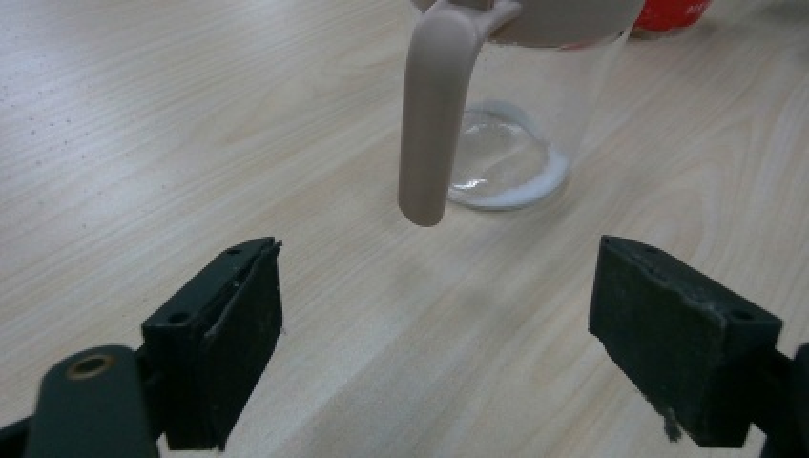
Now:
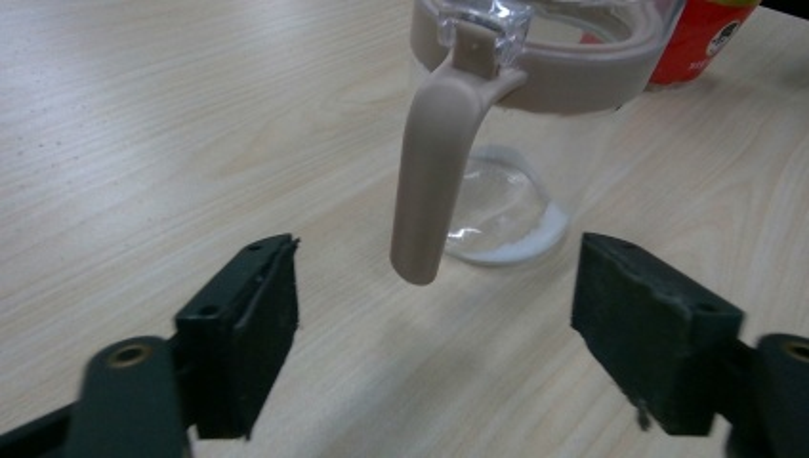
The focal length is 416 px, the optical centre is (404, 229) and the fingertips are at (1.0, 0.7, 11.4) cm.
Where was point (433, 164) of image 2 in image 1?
[435, 99]
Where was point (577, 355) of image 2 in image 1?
[583, 288]
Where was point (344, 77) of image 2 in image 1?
[341, 43]
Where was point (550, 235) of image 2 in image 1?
[552, 178]
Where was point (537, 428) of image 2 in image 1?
[548, 351]
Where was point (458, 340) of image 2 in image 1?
[468, 279]
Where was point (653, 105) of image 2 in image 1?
[651, 53]
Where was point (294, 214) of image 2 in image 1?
[303, 174]
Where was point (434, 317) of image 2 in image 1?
[443, 259]
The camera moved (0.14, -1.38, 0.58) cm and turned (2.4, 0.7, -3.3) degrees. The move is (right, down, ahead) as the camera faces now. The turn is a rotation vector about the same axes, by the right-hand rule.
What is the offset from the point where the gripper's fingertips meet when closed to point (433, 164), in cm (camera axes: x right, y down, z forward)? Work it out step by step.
Match in image 1: (435, 99)
Lens distortion: small
Corrected for the turn = (435, 99) rotated by (-2.4, -0.7, 3.3) degrees = (436, 120)
Disparity in y = 120 - 164 = -44 px
Pixels from centre = 120 - 229 = -109 px
Depth = (focal length * move down - pixels from centre * move ahead) / disparity = (416 * (-1.38) - (-109) * 0.58) / (-44) = (-574.08 - (-63.22)) / (-44) = -510.86 / (-44) = 11.6 cm
Right of the camera = (x - centre x) * depth / focal length = (433 - 404) * 11.6 / 416 = 0.8 cm
Down from the camera = (y - centre y) * depth / focal length = (164 - 229) * 11.6 / 416 = -1.8 cm
Offset = (right, down, depth) - fingertips = (0.8, -1.8, 11.6) - (1.0, 0.7, 11.4) = (-0.2, -2.5, 0.2) cm
Between the fingers? no
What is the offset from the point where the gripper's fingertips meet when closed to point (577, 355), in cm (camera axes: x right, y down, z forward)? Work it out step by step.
Match in image 1: (583, 288)
Lens distortion: small
Corrected for the turn = (583, 288) rotated by (-2.4, -0.7, 3.3) degrees = (574, 316)
Disparity in y = 316 - 355 = -39 px
Pixels from centre = 316 - 229 = 87 px
Depth = (focal length * move down - pixels from centre * move ahead) / disparity = (416 * (-1.38) - 87 * 0.58) / (-39) = (-574.08 - 50.46) / (-39) = -624.54 / (-39) = 16.0 cm
Right of the camera = (x - centre x) * depth / focal length = (577 - 404) * 16.0 / 416 = 6.7 cm
Down from the camera = (y - centre y) * depth / focal length = (355 - 229) * 16.0 / 416 = 4.8 cm
Offset = (right, down, depth) - fingertips = (6.7, 4.8, 16.0) - (1.0, 0.7, 11.4) = (5.7, 4.1, 4.6) cm
Between the fingers? no
